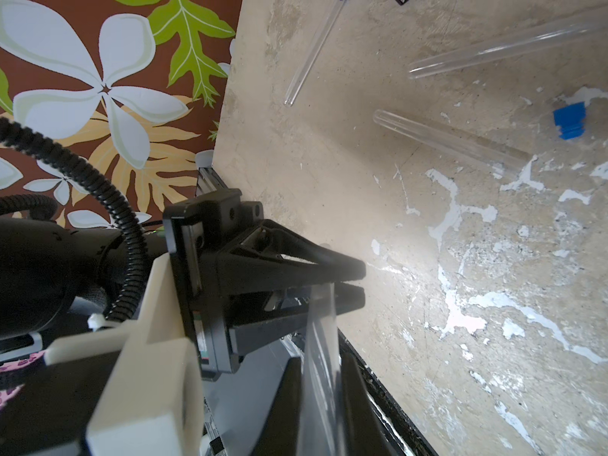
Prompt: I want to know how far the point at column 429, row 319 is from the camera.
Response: Depth: 258 millimeters.

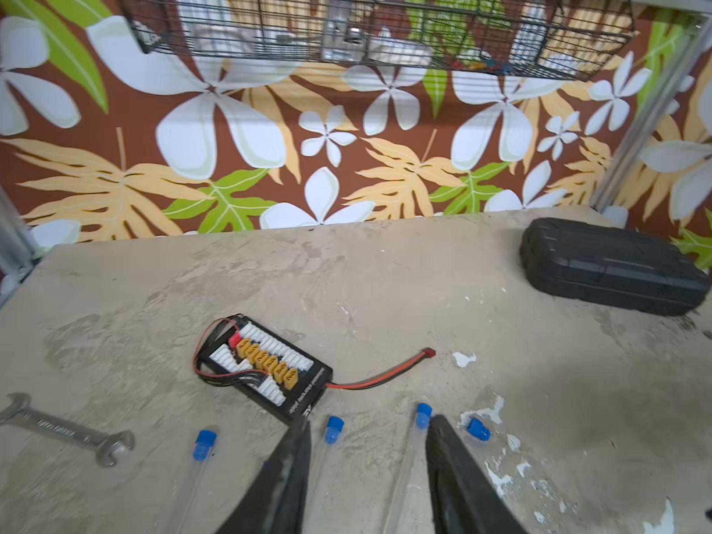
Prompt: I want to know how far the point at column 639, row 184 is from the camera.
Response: Depth: 681 millimeters.

